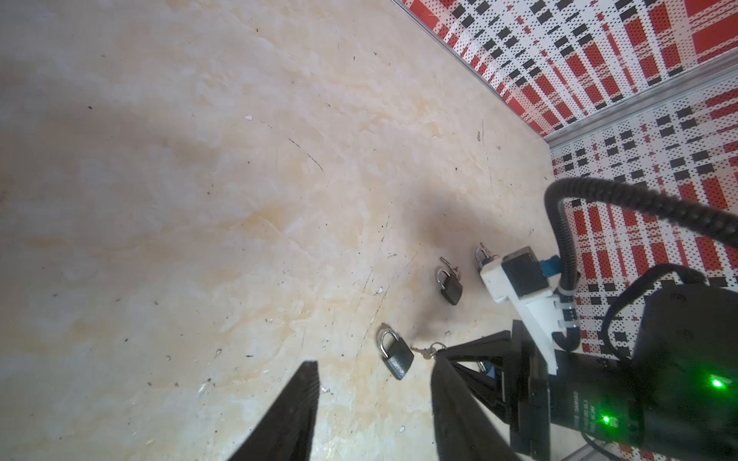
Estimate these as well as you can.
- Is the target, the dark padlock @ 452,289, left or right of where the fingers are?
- Right.
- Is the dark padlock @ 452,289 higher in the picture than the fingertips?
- Yes.
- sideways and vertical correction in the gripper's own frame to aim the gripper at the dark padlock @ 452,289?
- Right 0.114 metres, then down 0.150 metres.
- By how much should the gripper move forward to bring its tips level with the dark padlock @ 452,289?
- 0.231 metres.
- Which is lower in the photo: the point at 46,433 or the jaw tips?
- The point at 46,433.
